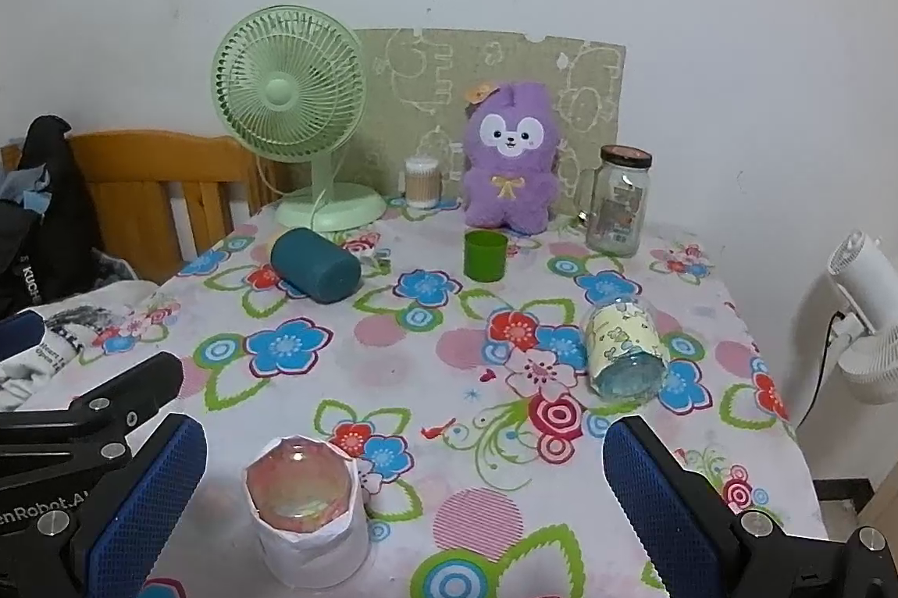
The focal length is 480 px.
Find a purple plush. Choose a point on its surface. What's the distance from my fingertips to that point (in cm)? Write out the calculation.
Where the fingertips would meet: pixel (407, 415), depth ≈ 12.9 cm
Purple plush: pixel (513, 131), depth ≈ 65.2 cm
Ahead = object depth − fingertip depth = 65.2 − 12.9 = 52.3 cm
Right of the fingertips ≈ 15.5 cm
Down from the fingertips ≈ -25.2 cm
Total distance = √(ahead² + right² + down²) = √(52.3² + 15.5² + (-25.2)²) = 60.1 cm
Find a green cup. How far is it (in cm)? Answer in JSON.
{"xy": [482, 247], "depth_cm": 54.4}
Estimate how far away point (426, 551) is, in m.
0.269
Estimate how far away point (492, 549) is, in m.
0.268
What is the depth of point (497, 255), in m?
0.550
